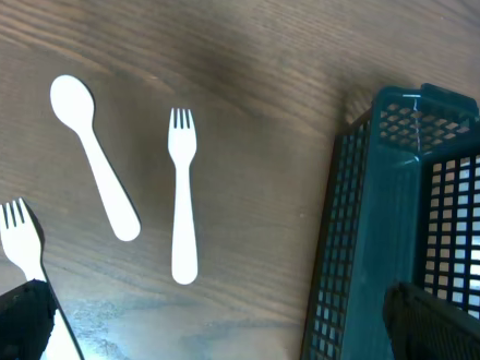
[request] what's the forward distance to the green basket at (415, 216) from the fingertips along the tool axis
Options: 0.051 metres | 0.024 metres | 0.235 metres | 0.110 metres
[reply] 0.235 metres
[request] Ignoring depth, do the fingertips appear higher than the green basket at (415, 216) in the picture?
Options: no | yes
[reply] no
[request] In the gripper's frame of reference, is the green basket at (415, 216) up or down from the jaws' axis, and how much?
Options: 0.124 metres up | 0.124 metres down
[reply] 0.124 metres down
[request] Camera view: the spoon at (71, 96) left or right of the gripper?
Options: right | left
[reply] left
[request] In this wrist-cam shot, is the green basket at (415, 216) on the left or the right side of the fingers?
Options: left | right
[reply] right
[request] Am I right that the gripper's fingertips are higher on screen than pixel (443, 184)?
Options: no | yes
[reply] no
